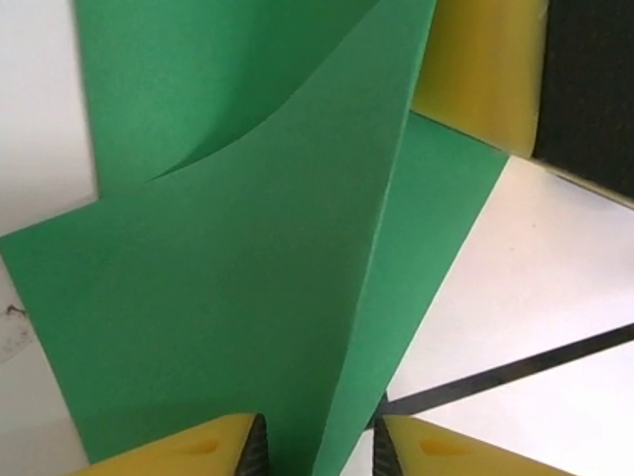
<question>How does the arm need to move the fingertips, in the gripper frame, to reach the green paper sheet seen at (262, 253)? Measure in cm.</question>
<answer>Left by 1.0 cm, up by 2.0 cm, forward by 2.5 cm.</answer>
